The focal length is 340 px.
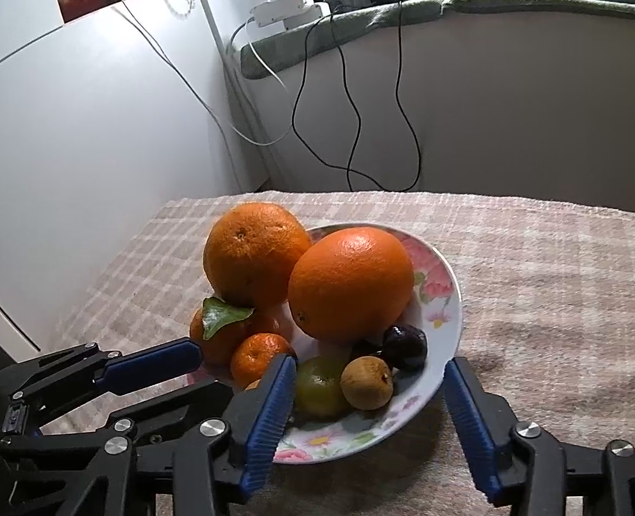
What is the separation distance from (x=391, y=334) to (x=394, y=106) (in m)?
0.483

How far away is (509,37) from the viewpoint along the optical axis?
363 millimetres

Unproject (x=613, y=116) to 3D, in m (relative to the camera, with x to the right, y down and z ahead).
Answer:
(0.442, -0.233, 0.338)

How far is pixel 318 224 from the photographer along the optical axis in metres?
0.333

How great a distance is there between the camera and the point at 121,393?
5.54 inches

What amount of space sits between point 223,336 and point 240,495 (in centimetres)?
13.4

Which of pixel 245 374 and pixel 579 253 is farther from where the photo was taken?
pixel 579 253

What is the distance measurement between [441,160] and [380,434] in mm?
544

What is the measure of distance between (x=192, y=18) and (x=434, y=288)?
2.305 ft

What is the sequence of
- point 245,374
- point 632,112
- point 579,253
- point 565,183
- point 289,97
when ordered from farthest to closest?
point 289,97
point 565,183
point 632,112
point 579,253
point 245,374

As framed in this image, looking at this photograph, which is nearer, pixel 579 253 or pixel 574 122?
pixel 579 253

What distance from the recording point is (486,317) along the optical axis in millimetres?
190

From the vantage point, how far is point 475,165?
53.7 centimetres

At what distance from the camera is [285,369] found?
0.358 ft

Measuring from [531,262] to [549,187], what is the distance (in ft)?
1.284

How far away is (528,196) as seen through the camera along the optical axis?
515 mm

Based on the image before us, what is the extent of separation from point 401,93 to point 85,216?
54.9cm

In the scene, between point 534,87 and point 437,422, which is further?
point 534,87

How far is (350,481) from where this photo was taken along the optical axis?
142 mm

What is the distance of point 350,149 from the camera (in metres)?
0.627

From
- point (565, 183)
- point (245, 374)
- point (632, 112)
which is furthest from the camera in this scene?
point (565, 183)

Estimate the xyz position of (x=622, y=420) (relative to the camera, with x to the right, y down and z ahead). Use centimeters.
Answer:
(15.3, 8.3, 10.5)

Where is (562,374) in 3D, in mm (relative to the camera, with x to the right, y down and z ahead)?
(132, 63, 141)
